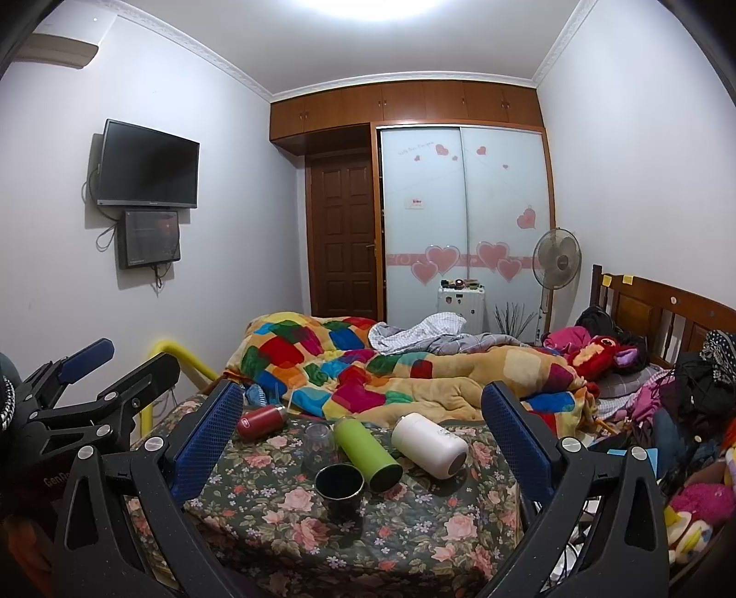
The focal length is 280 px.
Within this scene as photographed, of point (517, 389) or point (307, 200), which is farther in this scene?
point (307, 200)

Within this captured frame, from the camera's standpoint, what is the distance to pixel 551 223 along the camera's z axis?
192.2 centimetres

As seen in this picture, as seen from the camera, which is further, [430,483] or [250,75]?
[250,75]

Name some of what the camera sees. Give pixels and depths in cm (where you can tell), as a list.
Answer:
- white bottle [429, 444]: 42.9 cm
- dark cup [340, 491]: 37.7 cm
- green bottle [366, 453]: 44.2 cm
- floral-cloth table [436, 538]: 30.1 cm
- red bottle [261, 421]: 56.0 cm
- clear glass cup [318, 444]

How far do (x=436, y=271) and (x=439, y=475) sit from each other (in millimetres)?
2020

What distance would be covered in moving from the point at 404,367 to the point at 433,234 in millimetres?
1524

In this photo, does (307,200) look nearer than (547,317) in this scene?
No

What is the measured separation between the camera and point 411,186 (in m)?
2.19

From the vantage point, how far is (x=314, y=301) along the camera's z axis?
10.637ft

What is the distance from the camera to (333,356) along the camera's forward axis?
1187 millimetres

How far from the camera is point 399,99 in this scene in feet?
6.52

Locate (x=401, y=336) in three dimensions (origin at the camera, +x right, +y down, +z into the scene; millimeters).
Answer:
(193, 148, 1285)

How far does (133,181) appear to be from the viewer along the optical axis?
3.175ft

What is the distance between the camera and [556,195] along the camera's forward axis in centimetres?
181.5

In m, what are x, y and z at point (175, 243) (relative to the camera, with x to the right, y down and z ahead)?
(-1.022, -0.341, 1.318)

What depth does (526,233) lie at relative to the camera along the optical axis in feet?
6.58

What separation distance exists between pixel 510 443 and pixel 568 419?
80.1 cm

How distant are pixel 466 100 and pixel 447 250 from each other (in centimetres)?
137.0
